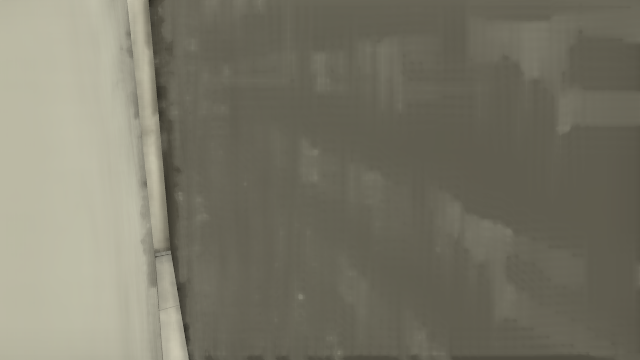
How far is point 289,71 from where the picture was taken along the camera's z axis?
0.158 metres

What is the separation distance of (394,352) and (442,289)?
0.125ft

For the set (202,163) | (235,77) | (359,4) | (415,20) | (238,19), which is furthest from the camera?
(202,163)

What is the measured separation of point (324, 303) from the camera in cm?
14.7

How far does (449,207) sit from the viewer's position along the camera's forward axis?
0.080 metres

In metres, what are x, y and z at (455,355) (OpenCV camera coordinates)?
(0.039, 0.051, 0.082)

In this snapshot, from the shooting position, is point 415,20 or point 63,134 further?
point 63,134

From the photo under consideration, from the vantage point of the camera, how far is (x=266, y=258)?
221 mm

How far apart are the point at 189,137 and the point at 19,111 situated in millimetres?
518

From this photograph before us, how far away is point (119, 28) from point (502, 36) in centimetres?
73.2

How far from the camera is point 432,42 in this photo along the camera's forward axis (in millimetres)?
80

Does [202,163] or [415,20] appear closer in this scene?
[415,20]

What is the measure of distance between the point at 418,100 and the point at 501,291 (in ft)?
0.182

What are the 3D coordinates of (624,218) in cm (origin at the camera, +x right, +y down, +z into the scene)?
(5.3, 0.7, 5.0)

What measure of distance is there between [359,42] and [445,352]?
0.107 metres

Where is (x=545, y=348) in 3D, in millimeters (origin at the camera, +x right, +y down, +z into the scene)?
(49, 37, 63)

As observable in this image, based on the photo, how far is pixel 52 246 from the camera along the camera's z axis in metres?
0.092

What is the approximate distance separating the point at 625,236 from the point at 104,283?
0.729 ft

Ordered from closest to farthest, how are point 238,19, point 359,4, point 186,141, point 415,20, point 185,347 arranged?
point 415,20 → point 359,4 → point 238,19 → point 186,141 → point 185,347

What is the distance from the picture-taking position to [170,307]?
154.1 cm

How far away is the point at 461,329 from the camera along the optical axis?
0.262ft

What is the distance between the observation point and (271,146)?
0.191 m

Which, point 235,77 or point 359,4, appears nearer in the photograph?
point 359,4
